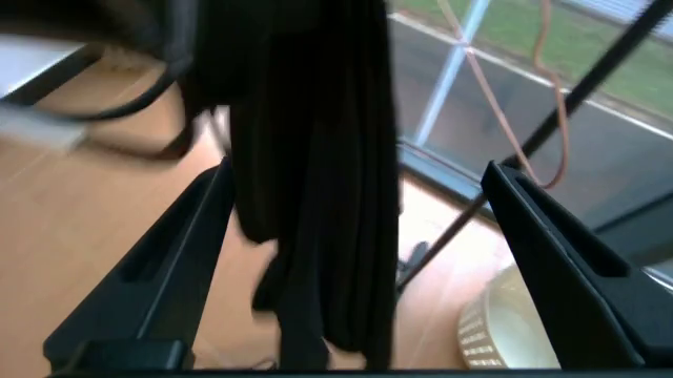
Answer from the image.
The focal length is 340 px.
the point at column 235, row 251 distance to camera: 44.8 inches.
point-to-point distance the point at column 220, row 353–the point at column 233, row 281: 8.3 inches.
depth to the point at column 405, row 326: 39.7 inches.
